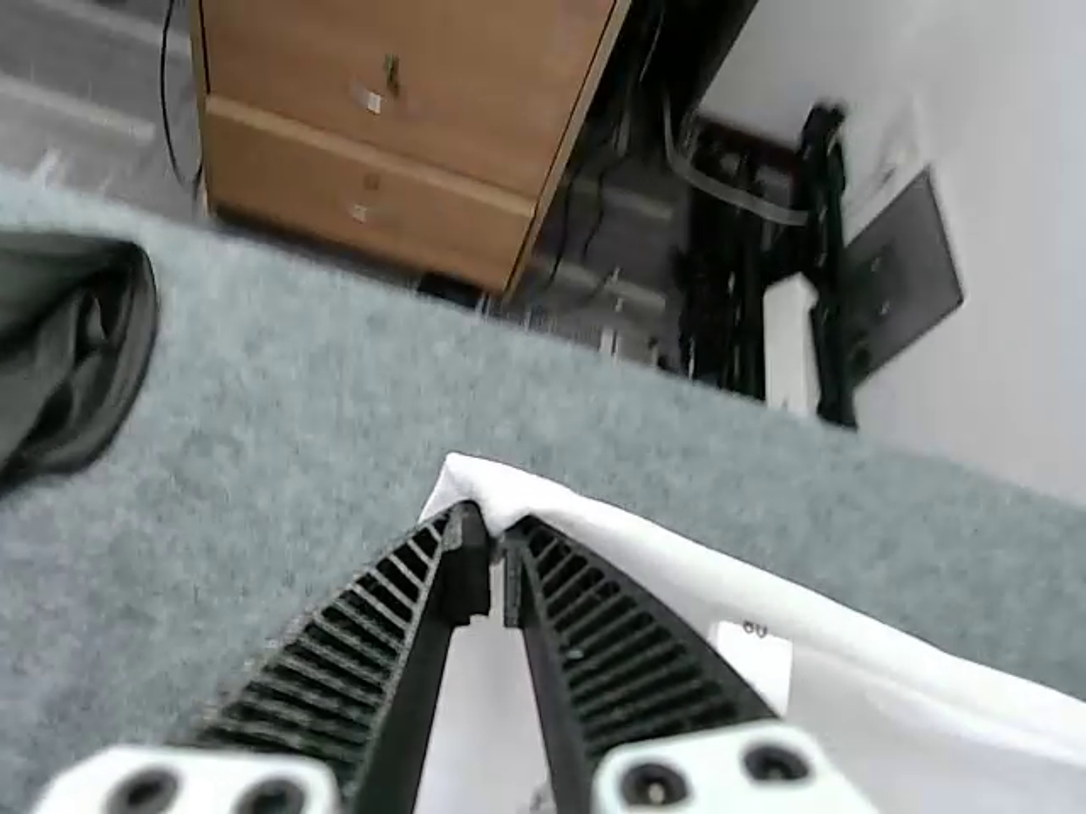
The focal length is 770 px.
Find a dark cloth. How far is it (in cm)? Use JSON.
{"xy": [67, 356], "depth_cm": 31.1}
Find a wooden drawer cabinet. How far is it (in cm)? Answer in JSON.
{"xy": [392, 121], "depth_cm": 103.7}
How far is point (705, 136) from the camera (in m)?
1.626
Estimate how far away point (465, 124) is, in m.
1.026
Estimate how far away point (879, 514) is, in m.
0.399
